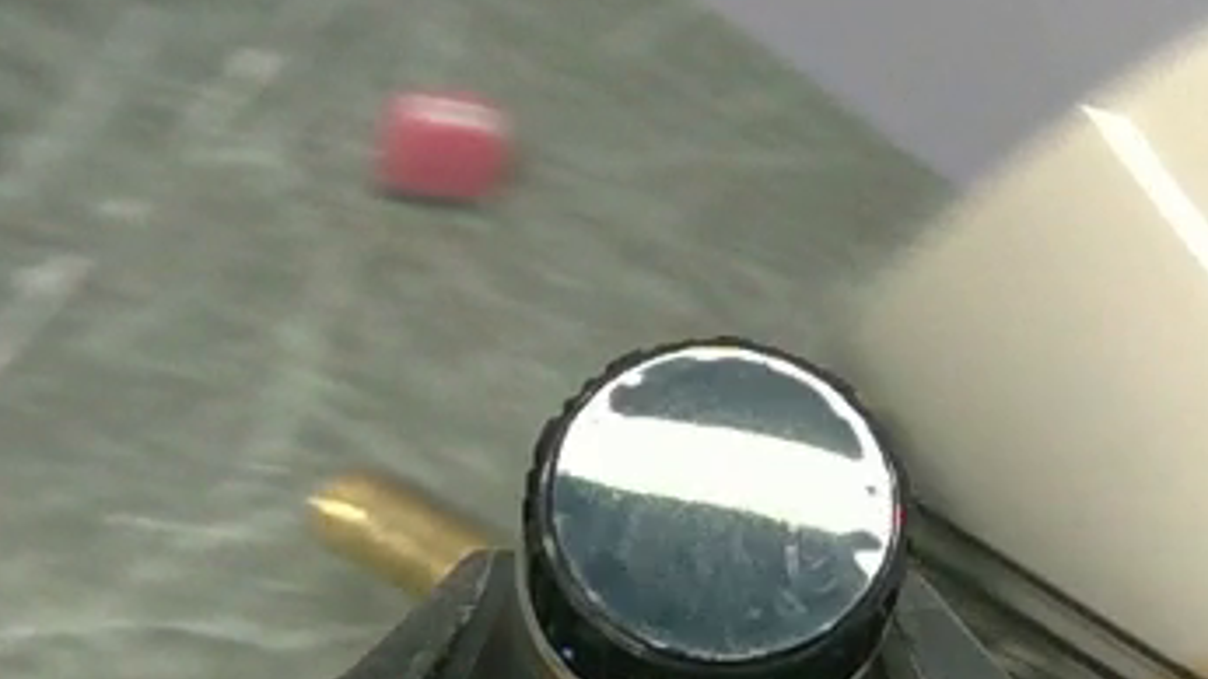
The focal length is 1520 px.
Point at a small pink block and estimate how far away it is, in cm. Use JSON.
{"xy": [446, 138], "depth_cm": 56.1}
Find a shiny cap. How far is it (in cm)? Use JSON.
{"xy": [712, 498], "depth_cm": 10.7}
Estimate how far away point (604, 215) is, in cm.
63.4
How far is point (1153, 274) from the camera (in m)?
0.459
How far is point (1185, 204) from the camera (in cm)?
45.5
